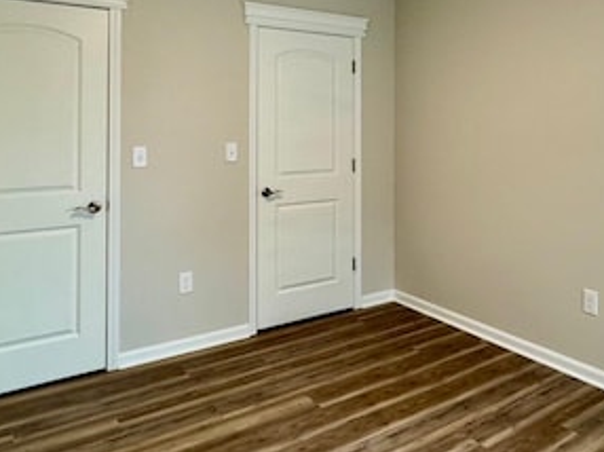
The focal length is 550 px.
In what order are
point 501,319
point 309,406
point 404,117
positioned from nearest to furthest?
point 309,406 → point 501,319 → point 404,117

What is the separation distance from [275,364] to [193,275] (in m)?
0.75

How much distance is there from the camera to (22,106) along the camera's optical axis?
309 cm

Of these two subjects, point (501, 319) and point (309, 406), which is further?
point (501, 319)

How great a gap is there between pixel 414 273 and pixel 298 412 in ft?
5.41

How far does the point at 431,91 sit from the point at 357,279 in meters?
1.51

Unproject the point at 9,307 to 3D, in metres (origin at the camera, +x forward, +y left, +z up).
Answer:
(3.27, 1.45, -0.36)

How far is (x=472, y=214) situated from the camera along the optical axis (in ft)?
11.9

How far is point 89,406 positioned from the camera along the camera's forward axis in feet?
10.4

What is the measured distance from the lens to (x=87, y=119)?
10.6 feet

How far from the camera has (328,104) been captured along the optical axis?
3913mm

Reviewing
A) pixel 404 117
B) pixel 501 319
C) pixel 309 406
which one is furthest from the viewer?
pixel 404 117

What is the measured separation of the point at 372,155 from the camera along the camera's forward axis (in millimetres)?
4193

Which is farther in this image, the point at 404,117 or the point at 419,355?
the point at 404,117

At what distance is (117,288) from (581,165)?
106 inches

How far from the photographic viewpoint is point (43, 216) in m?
3.24

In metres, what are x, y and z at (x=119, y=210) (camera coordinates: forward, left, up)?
(3.40, 1.00, 0.13)

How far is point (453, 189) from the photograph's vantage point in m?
3.75

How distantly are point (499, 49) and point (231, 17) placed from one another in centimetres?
173

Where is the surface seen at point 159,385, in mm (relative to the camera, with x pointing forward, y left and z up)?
(3323, 705, -791)

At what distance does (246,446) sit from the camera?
269 centimetres

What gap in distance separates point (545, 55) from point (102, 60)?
2521mm

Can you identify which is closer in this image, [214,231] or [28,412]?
[28,412]
